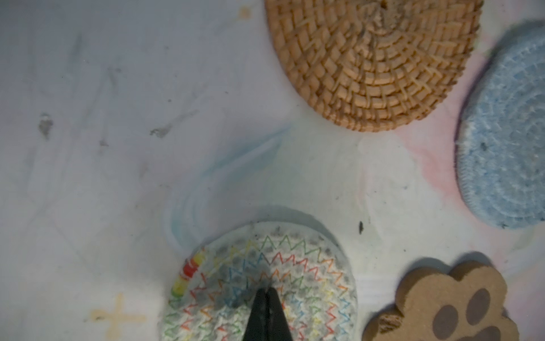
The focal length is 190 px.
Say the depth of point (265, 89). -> 87 mm, roughly.
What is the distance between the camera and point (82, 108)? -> Around 76 mm.
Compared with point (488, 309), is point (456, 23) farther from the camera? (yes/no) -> No.
